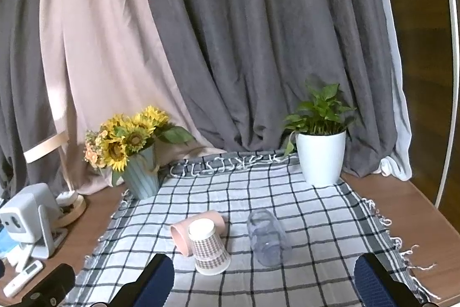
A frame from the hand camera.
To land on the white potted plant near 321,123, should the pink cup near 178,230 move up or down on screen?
up
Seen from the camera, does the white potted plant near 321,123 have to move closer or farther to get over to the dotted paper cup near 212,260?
closer
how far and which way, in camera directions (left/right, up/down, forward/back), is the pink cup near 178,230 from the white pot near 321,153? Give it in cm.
left by 31.8, down by 17.2, back by 16.2
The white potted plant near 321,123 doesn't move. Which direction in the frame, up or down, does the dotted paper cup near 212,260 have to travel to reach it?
up
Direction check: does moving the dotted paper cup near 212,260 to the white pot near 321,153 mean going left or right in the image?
right
